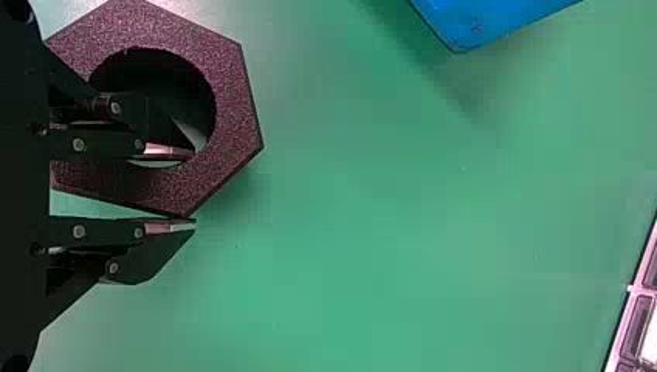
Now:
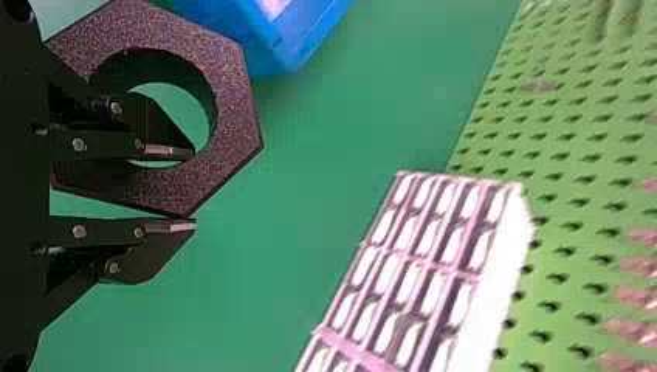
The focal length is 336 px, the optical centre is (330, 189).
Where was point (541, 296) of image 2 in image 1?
out of view
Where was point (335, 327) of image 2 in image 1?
out of view
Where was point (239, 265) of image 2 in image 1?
[467, 332]
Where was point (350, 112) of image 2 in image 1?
[597, 87]
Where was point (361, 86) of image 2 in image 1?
[608, 45]
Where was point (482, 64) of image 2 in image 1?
out of view
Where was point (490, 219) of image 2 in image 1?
out of view
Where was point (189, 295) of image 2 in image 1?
out of view
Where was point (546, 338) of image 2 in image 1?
out of view
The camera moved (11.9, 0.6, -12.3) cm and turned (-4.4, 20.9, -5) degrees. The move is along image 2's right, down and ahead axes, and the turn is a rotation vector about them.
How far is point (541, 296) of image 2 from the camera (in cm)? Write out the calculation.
Same point in image 1: out of view, so can't triangulate
Depth: about 53.7 cm
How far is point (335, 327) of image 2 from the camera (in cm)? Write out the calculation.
Same point in image 1: out of view, so can't triangulate
Depth: about 53.9 cm
